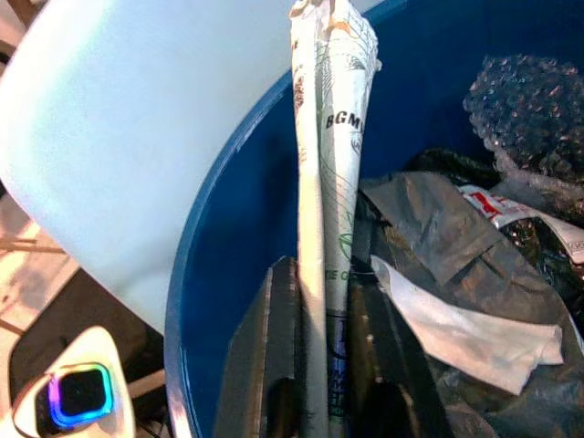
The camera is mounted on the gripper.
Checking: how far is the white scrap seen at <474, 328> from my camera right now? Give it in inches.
The camera is 7.5 in from the white scrap seen at <474, 328>.

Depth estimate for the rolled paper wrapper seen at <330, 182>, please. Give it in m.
0.097 m, roughly.

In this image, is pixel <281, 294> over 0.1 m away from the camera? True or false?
false

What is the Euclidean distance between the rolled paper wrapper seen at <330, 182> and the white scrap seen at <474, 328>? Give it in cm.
Somewhere around 14.1 cm.

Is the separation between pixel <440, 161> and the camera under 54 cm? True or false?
true

